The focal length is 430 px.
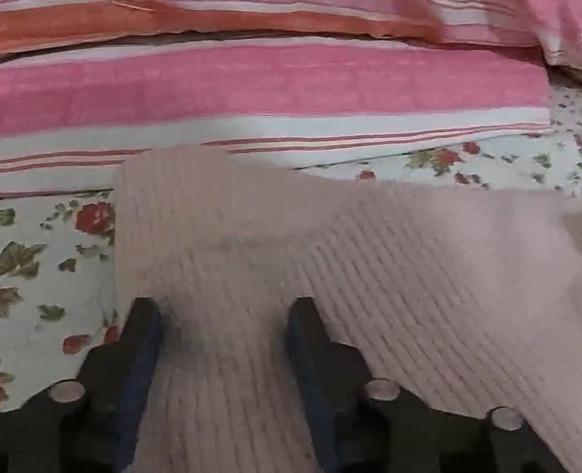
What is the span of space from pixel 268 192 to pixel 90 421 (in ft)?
0.355

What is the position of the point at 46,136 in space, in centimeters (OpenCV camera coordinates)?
(-12.0, -4.8, 18.2)

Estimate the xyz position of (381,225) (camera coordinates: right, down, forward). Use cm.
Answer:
(3.3, -0.4, 15.5)

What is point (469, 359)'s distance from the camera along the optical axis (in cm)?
11.8

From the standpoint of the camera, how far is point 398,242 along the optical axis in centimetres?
15.0

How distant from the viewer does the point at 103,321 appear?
0.139m

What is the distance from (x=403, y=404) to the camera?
0.256ft

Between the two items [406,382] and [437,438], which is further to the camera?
[406,382]

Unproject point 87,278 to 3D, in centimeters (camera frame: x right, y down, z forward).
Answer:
(-7.7, 1.7, 15.0)

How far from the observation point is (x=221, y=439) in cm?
9.9

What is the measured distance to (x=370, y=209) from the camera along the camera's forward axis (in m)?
0.160

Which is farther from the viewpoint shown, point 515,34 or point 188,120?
point 515,34

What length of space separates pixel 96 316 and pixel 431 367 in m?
0.112

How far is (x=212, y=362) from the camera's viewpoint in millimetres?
113

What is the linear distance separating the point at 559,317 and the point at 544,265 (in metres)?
0.025

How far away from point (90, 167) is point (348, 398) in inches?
6.21

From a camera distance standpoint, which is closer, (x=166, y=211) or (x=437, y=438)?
(x=437, y=438)

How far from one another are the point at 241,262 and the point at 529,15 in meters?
0.278

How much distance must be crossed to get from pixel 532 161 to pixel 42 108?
0.958 ft

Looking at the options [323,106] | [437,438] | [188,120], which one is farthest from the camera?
[323,106]

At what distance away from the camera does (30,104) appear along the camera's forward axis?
0.629ft

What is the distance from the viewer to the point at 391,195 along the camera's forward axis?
0.168m

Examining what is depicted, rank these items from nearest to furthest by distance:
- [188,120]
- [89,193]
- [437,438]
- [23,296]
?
[437,438], [23,296], [89,193], [188,120]
